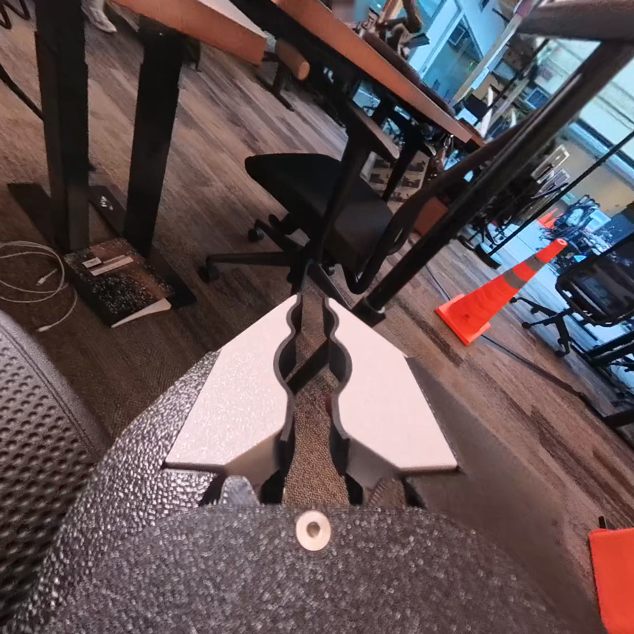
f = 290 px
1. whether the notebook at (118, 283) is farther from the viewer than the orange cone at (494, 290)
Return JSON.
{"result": false}
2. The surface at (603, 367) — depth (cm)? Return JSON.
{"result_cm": 306.9}
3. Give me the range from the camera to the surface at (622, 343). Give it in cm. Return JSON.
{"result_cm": 297.4}
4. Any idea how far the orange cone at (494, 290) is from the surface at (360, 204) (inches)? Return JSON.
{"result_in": 44.0}
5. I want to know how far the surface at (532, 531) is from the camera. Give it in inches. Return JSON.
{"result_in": 2.1}
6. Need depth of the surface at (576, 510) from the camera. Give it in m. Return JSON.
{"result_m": 1.365}
